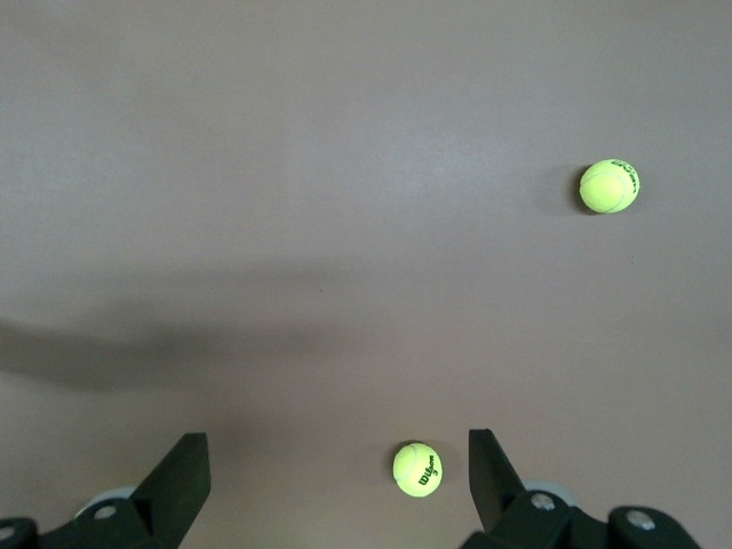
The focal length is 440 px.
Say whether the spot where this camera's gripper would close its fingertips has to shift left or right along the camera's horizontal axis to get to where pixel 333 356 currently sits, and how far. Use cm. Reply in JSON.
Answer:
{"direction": "left", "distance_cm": 3.9}

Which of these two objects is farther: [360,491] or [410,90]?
[360,491]

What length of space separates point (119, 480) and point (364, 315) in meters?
0.443

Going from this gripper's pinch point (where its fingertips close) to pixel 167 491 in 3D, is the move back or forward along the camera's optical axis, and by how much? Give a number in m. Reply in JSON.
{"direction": "back", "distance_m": 0.041}

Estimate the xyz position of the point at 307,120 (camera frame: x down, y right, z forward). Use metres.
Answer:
(-0.200, -0.079, 0.569)

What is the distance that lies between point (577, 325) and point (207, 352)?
20.48 inches

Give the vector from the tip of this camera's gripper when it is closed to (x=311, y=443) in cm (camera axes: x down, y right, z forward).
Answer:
(18.4, -7.2, 48.0)

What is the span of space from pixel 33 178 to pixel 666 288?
0.868m

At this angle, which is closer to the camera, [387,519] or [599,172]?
[599,172]

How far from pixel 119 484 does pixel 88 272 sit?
0.319 metres

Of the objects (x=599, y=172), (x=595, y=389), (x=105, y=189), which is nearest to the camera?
(x=599, y=172)

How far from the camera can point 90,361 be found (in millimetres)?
618

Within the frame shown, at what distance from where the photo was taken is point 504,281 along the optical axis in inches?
23.97

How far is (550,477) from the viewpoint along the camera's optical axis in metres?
0.659

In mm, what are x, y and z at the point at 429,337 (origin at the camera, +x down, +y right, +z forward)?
(86, 85, 620)

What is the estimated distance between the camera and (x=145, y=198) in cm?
58.1

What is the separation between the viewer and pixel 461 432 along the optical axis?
25.40 inches

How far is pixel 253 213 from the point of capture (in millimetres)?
587

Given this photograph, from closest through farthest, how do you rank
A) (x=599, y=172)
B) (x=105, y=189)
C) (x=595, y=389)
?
(x=599, y=172) < (x=105, y=189) < (x=595, y=389)

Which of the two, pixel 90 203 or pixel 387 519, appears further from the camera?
pixel 387 519

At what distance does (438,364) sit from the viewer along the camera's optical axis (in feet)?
2.055

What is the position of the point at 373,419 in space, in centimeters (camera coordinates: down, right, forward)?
(20.6, 0.7, 63.9)

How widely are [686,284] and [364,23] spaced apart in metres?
0.559

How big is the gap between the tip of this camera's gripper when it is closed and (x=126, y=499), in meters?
0.073

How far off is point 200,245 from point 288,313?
15.0 cm

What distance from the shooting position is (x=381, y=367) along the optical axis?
0.626 metres

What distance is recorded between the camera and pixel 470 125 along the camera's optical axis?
573 mm
